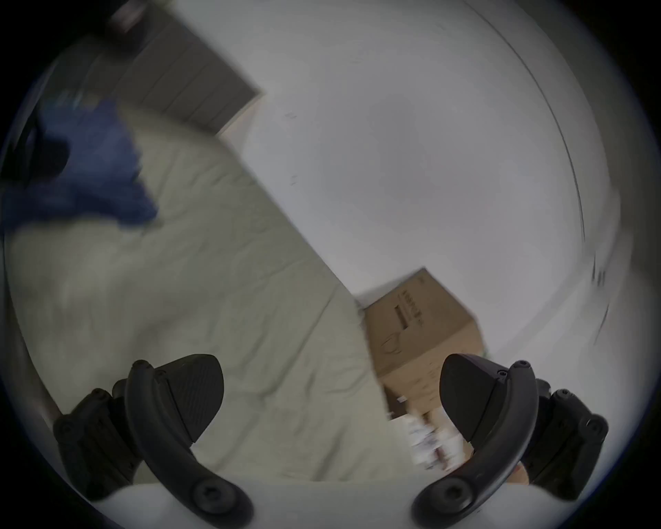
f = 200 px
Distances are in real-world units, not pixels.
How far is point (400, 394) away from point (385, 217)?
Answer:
about 37.4 inches
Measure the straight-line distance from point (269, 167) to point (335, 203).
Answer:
about 17.6 inches
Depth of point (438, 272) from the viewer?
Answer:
about 46.5 inches
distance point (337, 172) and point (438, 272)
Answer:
about 35.5 inches
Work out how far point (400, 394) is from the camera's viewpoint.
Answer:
about 30.0 inches
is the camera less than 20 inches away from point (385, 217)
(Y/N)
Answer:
N
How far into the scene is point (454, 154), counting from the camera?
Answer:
about 35.8 inches
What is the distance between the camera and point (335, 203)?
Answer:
about 42.3 inches
